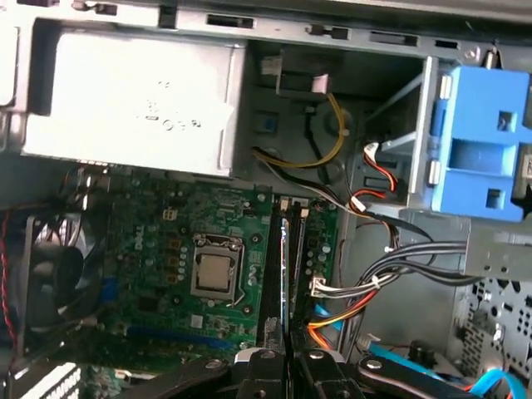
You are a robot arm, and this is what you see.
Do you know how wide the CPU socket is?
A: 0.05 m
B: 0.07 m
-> A
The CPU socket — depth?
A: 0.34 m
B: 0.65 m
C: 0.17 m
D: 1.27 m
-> A
